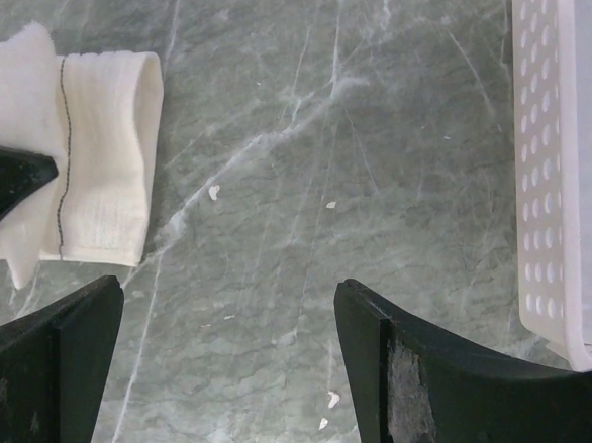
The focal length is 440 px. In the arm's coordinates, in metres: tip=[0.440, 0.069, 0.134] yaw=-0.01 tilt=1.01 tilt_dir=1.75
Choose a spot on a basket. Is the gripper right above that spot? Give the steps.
Basket: at (588, 49)
Where the gripper would land: (294, 287)
Offset right in the picture ≈ 0.161 m
Offset up in the picture ≈ 0.127 m
Picture right, in the arm's axes = (cos(yaw), sin(yaw)) = (cos(-0.01), sin(-0.01)) = (1.000, -0.010)
Picture up, in the arm's axes = (-sin(yaw), cos(yaw)) = (0.010, 1.000)
Move = offset right * picture right + offset up * picture up = 0.161 * (1.000, -0.010) + 0.127 * (0.010, 1.000) = (0.162, 0.125) m
Goal = tip + move = (0.440, 0.069) + (0.162, 0.125) = (0.602, 0.194) m
Distance to move = sqrt(0.162^2 + 0.125^2) = 0.205 m
Lined up (within 0.02 m)? 0.205 >= 0.02, so no
